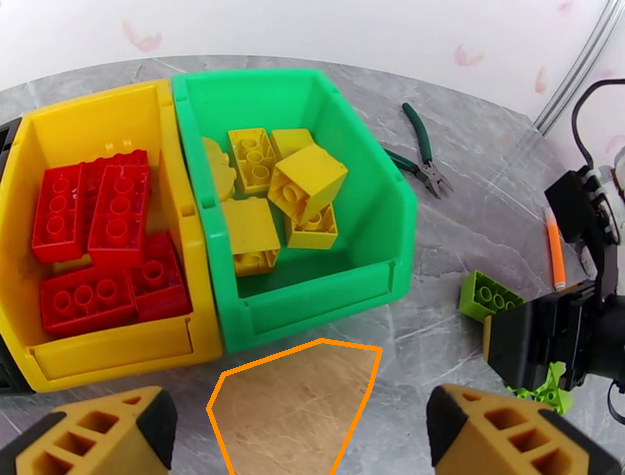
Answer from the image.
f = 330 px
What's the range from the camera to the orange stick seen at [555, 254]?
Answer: 30.5 cm
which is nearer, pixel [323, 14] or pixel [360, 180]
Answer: pixel [360, 180]
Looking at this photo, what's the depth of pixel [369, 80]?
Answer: 40.2 cm
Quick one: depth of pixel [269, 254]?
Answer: 20.3 cm
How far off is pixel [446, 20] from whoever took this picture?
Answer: 35.5 cm
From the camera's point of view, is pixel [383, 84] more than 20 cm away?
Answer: yes
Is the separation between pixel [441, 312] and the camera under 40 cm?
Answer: yes
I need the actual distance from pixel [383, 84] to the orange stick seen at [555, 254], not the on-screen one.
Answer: 32.1 cm
